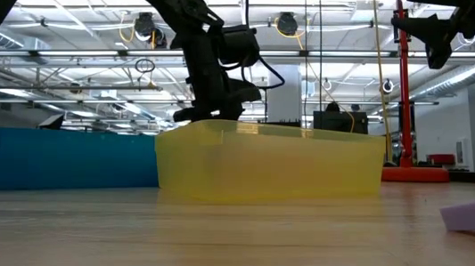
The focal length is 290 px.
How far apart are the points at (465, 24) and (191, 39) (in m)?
0.41
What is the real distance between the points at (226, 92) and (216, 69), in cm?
6.4
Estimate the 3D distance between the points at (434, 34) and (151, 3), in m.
0.46
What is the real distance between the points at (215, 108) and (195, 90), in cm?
4.6
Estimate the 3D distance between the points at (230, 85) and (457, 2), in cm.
34.6
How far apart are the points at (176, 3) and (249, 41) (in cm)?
13.8
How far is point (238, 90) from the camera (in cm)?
44.4
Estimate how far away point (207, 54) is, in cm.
49.5
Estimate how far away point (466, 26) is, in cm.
39.9
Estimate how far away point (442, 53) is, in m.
0.43
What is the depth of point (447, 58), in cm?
43.6
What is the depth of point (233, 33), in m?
0.52
